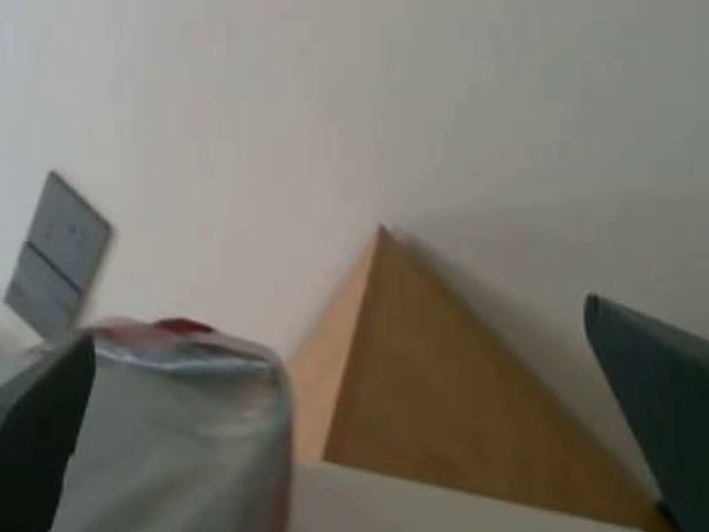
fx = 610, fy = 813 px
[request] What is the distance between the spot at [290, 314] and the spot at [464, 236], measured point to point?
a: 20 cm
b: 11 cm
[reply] a
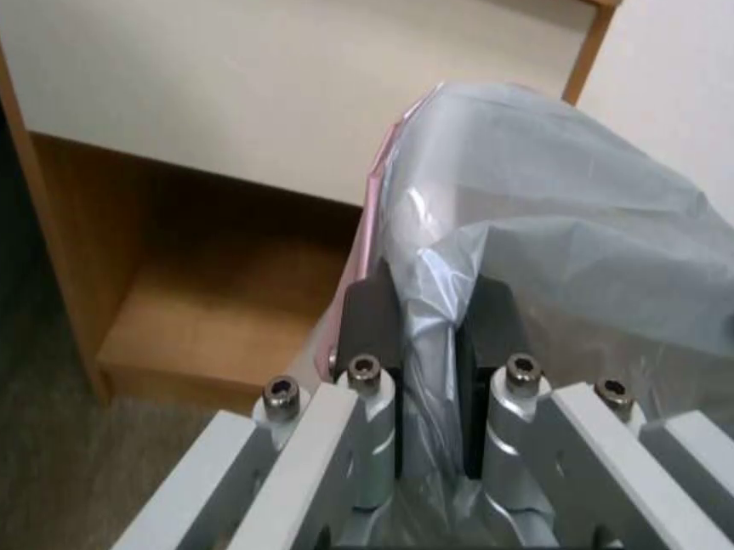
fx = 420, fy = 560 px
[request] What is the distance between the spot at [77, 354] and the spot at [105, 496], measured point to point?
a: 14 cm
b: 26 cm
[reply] a
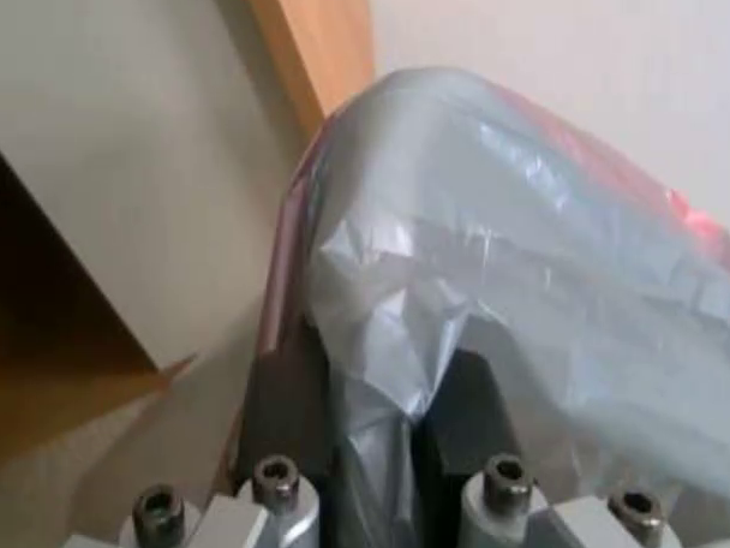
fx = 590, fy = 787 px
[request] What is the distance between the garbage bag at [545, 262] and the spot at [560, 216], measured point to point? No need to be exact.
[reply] 1 cm.
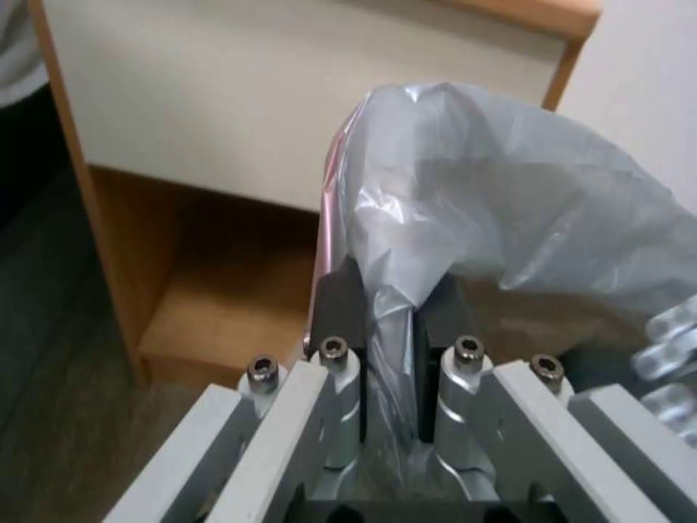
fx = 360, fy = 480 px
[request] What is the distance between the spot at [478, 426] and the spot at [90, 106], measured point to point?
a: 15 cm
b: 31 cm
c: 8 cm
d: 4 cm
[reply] b
